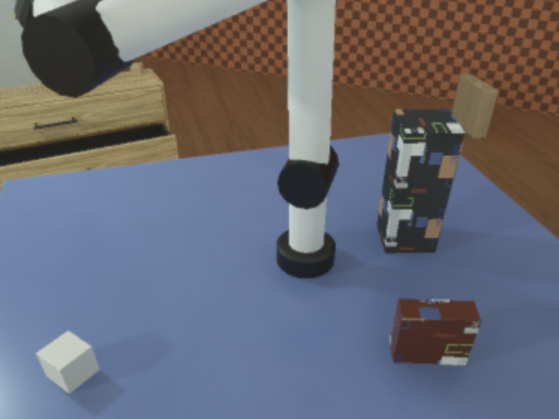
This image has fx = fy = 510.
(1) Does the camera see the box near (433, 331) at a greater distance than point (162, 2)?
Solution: yes
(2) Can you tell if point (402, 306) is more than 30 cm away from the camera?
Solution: yes
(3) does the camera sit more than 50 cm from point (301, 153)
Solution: yes
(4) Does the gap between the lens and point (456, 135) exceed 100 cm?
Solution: no
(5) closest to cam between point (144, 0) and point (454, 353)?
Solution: point (144, 0)
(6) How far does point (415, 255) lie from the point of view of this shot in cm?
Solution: 73.4 cm
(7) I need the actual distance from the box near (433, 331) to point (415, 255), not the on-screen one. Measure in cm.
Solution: 21.0 cm
